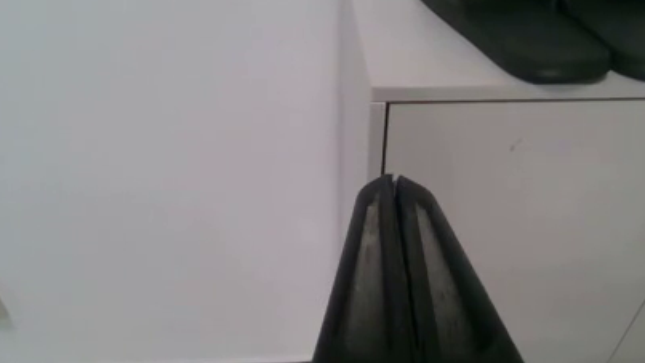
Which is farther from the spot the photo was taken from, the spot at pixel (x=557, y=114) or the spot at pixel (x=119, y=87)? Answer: spot at pixel (x=119, y=87)
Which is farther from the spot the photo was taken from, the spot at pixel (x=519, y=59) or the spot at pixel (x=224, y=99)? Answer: spot at pixel (x=224, y=99)
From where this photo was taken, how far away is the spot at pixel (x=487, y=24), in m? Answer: 0.386
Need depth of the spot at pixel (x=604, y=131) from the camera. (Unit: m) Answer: 0.371
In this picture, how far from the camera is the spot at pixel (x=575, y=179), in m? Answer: 0.395
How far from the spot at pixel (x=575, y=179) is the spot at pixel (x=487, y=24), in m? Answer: 0.137
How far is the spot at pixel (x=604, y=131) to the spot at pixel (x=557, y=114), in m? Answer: 0.044
